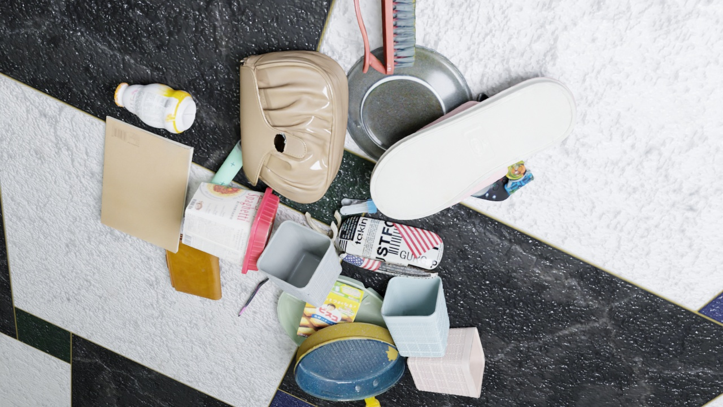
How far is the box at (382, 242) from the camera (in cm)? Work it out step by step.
Endpoints: (334, 236), (441, 258)
Real span ≈ 17.4 cm
Span in pixels = √((441 - 334)² + (258 - 236)²) = 109 px
Focal length ≈ 520 px
Depth = focal length · real span / span in pixels = 520 · 17.4 / 109 = 83.0 cm
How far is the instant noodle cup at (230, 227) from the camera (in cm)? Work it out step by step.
Endpoints: (271, 189), (242, 272)
Real span ≈ 13.7 cm
Span in pixels = √((271 - 242)² + (272 - 189)²) = 88 px
Depth = focal length · real span / span in pixels = 520 · 13.7 / 88 = 81.0 cm
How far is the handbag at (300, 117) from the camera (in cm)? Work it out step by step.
Endpoints: (296, 51), (296, 202)
Real span ≈ 20.3 cm
Span in pixels = 202 - 51 = 151 px
Depth = focal length · real span / span in pixels = 520 · 20.3 / 151 = 69.9 cm
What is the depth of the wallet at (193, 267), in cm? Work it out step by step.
Endpoints: (166, 251), (221, 297)
Real span ≈ 13.3 cm
Span in pixels = √((221 - 166)² + (297 - 251)²) = 72 px
Depth = focal length · real span / span in pixels = 520 · 13.3 / 72 = 96.1 cm
